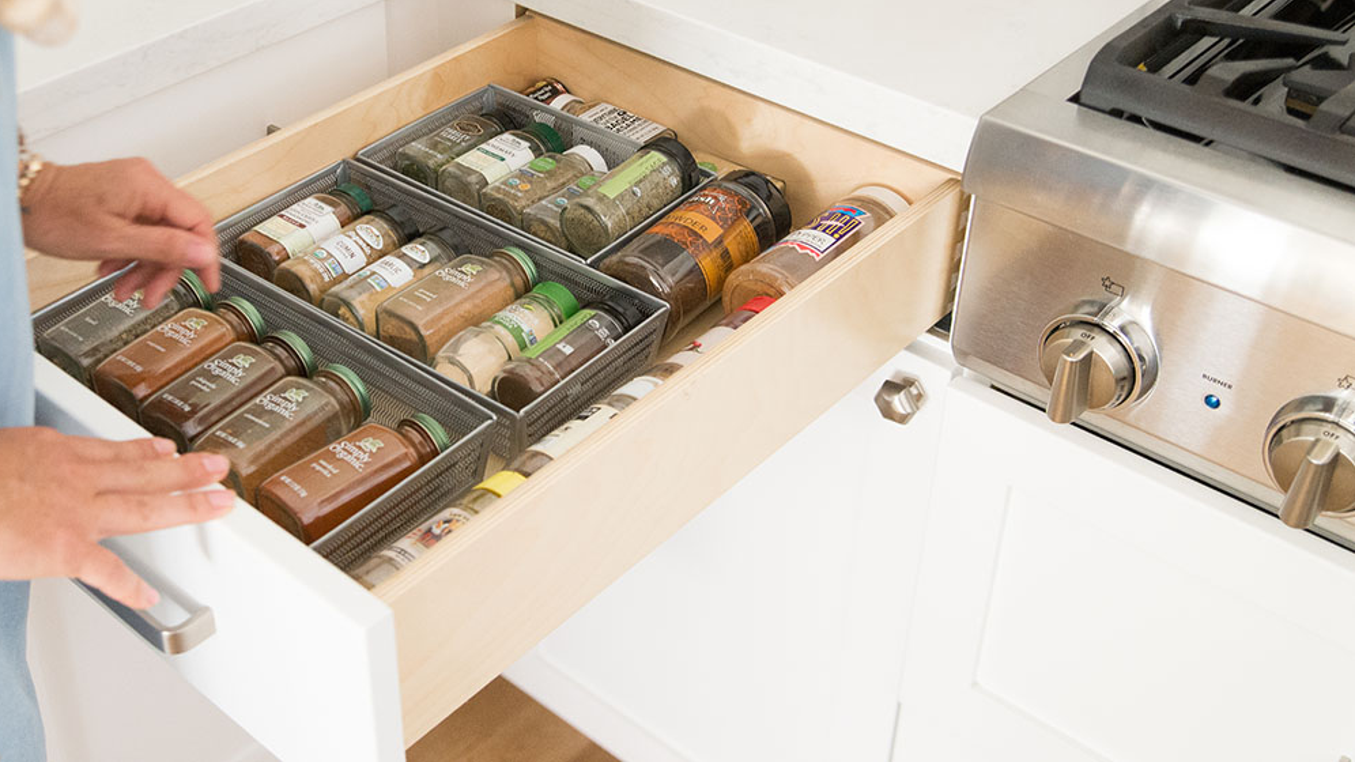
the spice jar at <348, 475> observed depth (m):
1.18
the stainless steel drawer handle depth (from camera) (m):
1.12
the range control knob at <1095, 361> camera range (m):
1.28
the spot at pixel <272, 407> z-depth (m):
1.23
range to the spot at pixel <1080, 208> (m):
1.25
